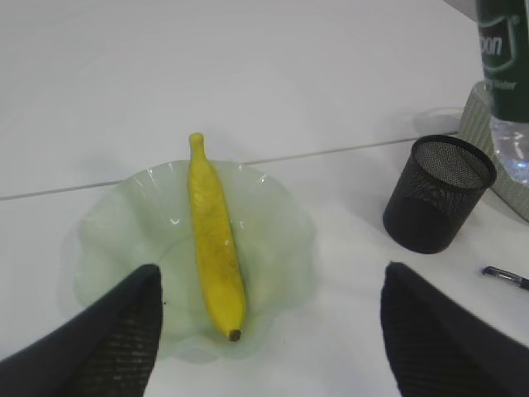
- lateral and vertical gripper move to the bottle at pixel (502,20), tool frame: 8.8 cm right; 7.5 cm up.
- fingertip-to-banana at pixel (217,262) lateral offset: 4.7 cm left.
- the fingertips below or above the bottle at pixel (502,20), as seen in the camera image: Below.
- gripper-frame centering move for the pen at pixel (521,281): 26.6 cm right; 17.7 cm down.
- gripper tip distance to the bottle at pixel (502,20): 13.5 cm.
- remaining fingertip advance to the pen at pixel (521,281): 26.7 cm.
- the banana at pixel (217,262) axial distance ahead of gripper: 22.1 cm.
